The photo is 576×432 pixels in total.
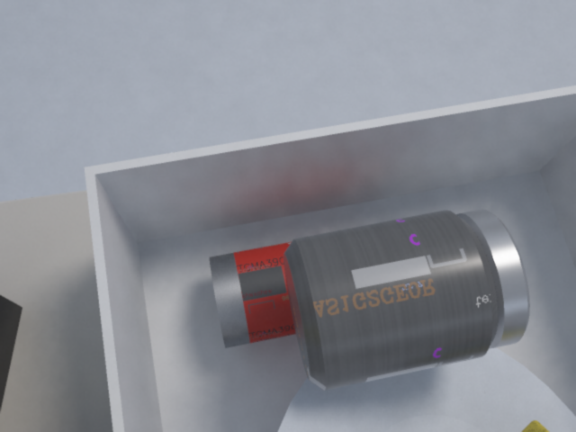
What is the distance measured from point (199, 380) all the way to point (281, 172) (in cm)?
14.3

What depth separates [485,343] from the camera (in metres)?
0.281

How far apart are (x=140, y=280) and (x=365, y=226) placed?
0.173m

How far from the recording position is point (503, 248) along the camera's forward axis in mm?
280

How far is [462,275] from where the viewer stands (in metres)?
0.272

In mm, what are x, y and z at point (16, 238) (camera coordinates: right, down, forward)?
(-184, 15, 422)

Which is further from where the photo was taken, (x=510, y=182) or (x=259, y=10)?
(x=259, y=10)

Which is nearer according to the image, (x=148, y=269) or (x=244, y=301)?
(x=244, y=301)

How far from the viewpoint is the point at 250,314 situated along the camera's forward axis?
35.7cm

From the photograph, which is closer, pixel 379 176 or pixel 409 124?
pixel 409 124

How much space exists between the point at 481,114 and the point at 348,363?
159 mm

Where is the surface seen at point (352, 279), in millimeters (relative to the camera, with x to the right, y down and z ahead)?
(28, 28, 271)

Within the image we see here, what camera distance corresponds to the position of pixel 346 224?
0.432 meters

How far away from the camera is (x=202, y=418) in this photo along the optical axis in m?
0.385

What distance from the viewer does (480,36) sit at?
1.616 m

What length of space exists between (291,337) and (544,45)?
1.474 metres

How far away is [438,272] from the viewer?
0.272 m

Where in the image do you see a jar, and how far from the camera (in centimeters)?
(405, 295), 26.9 centimeters
